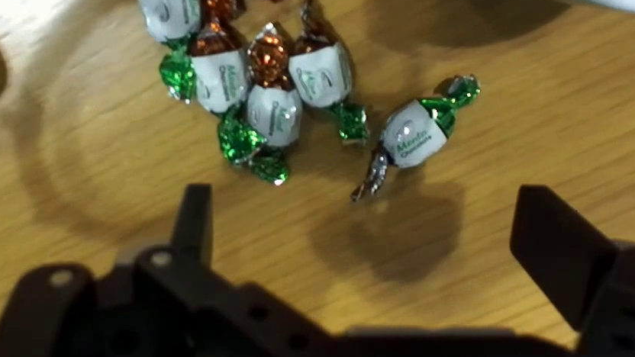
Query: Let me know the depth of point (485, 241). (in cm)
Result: 24.5cm or so.
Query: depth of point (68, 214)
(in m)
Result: Depth: 0.212m.
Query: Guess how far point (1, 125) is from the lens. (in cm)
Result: Close to 19.5cm.
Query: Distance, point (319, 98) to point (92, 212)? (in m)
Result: Estimated: 0.100m.
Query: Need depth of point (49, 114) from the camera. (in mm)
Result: Roughly 196mm from the viewpoint.
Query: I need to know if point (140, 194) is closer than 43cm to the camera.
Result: Yes
